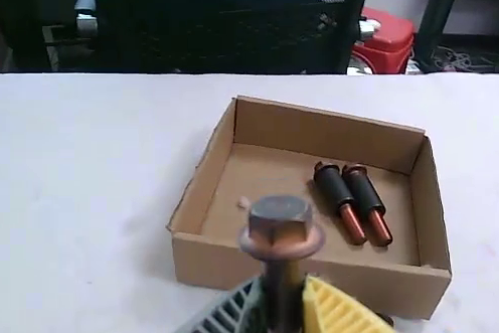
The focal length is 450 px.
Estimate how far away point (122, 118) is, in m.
0.419
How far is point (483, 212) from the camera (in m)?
0.393
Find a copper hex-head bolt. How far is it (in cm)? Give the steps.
Position in the image: (370, 206)
Opposite edges: (356, 210), (380, 199)
Span in pixels = sqrt((380 - 356)^2 + (210 - 199)^2) = 26 px
Actual span: about 2.0 cm
Depth = focal length * actual span / span in pixels = 450 * 2.0 / 26 = 34.6 cm
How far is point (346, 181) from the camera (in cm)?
35.9
